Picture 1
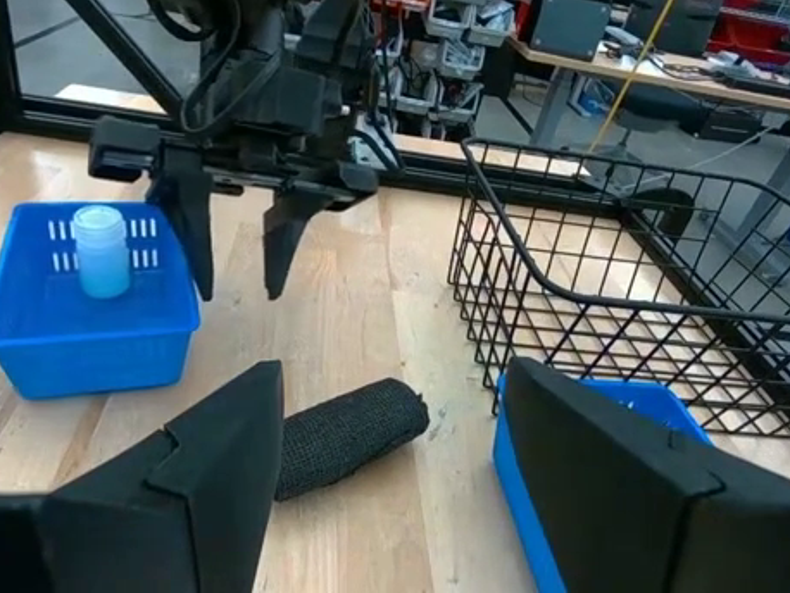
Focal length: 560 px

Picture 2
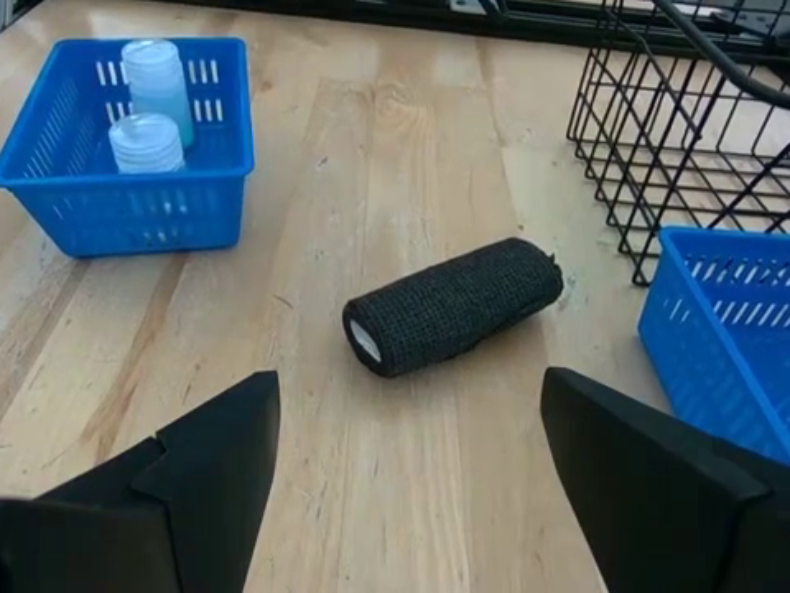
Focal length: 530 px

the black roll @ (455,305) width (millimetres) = 42
